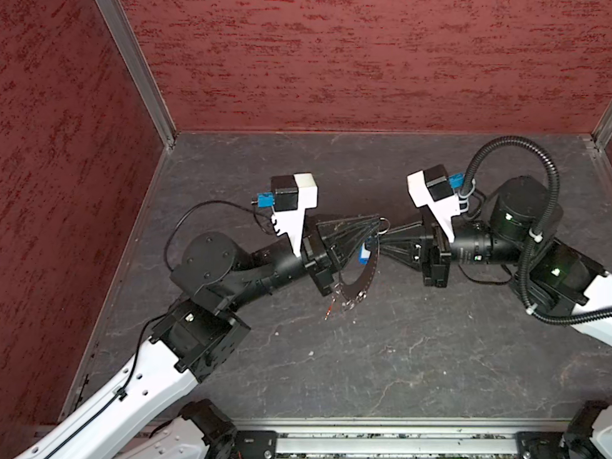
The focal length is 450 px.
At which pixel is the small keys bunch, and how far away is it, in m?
(382, 291), 0.952 m
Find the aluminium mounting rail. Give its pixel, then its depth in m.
(338, 454), 0.770 m
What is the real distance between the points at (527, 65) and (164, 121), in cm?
94.9
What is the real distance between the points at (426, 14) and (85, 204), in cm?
81.2
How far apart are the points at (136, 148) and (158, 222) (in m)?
0.20
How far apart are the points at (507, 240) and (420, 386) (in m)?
0.43
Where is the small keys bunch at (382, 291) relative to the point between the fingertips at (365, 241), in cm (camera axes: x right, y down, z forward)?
3.5, 15.5, 36.6
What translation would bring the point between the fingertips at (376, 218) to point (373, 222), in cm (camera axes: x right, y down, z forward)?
-0.4, 0.4, -0.3
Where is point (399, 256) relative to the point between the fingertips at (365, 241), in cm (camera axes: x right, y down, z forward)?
4.4, 1.9, 0.0
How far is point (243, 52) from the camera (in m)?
1.07
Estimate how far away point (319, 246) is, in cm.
51.1
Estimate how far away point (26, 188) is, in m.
0.75
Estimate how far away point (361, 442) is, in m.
0.78
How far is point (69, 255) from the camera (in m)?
0.86
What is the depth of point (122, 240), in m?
1.06
